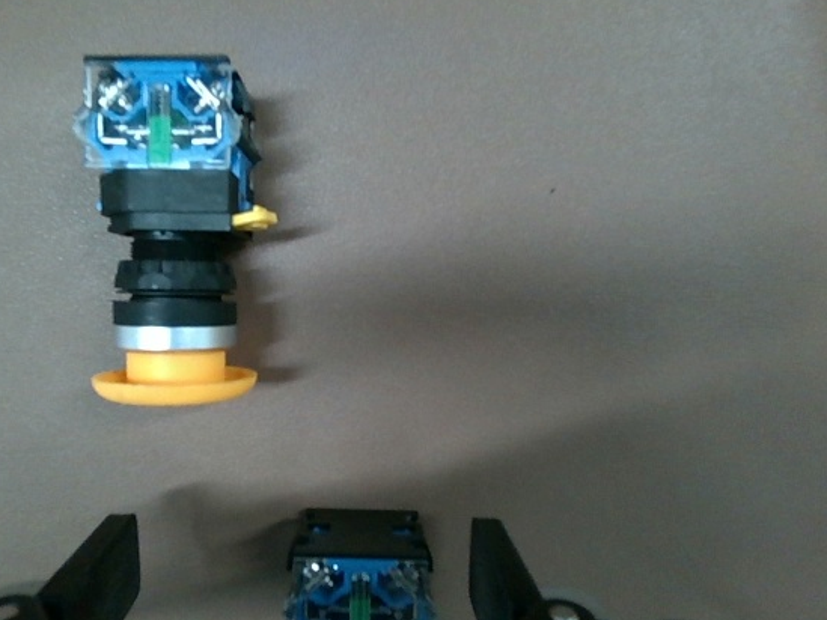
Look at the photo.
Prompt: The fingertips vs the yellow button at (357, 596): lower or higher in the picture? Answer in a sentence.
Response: The fingertips are higher in the picture.

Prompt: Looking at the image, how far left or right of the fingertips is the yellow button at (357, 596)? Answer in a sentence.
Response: The lateral offset of the yellow button at (357, 596) from the gripper fingertips is 0.5 inches to the right.

